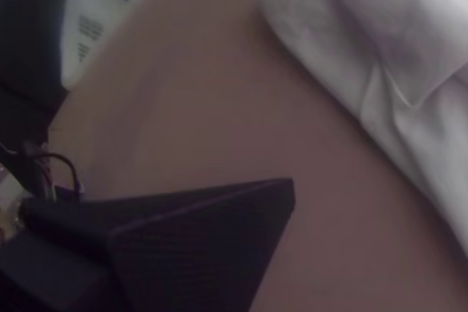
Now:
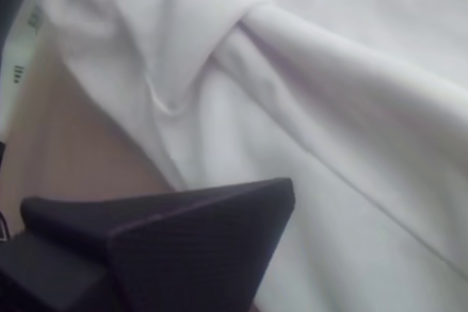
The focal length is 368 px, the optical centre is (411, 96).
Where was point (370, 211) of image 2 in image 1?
out of view
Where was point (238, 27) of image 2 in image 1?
out of view
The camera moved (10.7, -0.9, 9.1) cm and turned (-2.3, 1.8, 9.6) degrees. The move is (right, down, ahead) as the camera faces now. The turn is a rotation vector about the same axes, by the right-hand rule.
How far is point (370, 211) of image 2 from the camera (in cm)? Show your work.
Same point in image 1: out of view, so can't triangulate
Depth by eye ≈ 12.6 cm
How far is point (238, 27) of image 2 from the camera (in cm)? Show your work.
Same point in image 1: out of view, so can't triangulate
Depth by eye ≈ 14.6 cm
